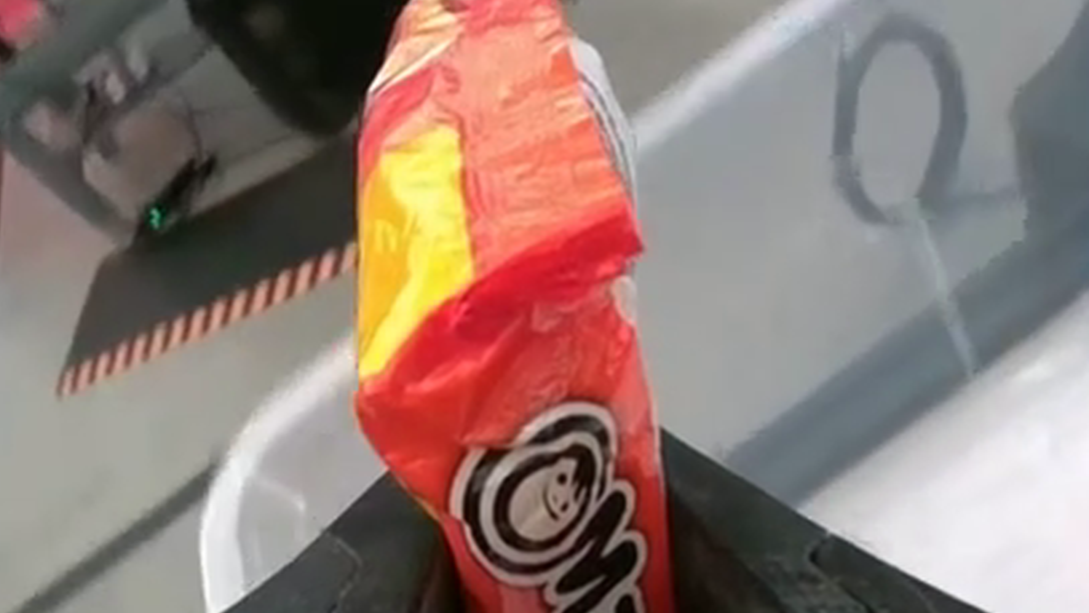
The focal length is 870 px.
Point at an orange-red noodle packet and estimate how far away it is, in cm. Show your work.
Position in the image: (507, 290)
Opposite edges: (357, 382), (639, 353)
Size in pixels = √((639 − 357)² + (382 − 353)²) = 283 px
True size ≈ 2.3 cm
Depth = focal length × true size ÷ size in pixels = 870 × 2.3 ÷ 283 = 7.1 cm
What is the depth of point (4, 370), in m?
2.41
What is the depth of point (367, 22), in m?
2.10
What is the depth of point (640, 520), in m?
0.08
